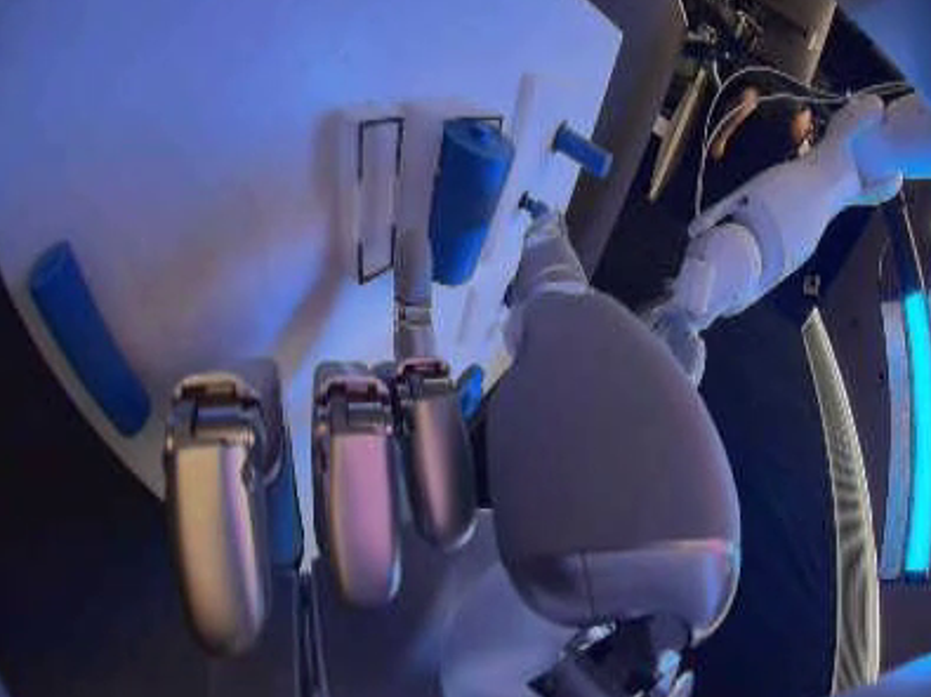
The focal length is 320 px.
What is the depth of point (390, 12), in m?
0.087
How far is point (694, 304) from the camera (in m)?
0.327
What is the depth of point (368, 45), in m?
0.089
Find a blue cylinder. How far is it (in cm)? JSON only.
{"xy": [474, 161], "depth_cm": 11.5}
